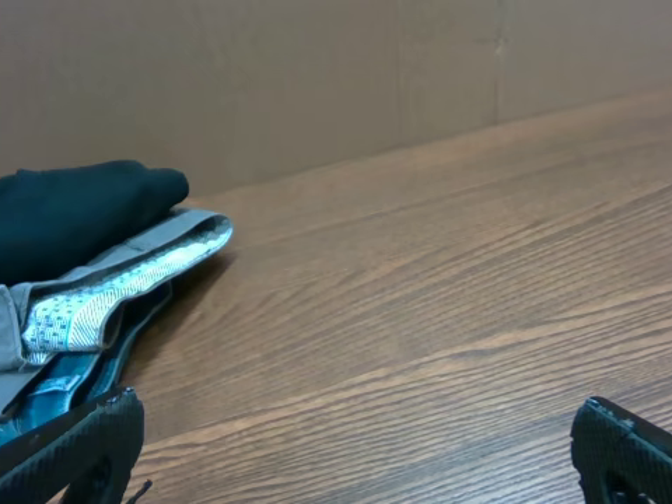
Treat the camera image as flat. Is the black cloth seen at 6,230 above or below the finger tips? above
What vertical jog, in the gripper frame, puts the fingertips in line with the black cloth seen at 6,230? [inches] down 1.8 in
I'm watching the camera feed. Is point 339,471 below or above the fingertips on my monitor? below
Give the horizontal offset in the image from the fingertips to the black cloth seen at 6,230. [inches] left 9.4 in
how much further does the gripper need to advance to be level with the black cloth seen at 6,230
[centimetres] about 20.6 cm
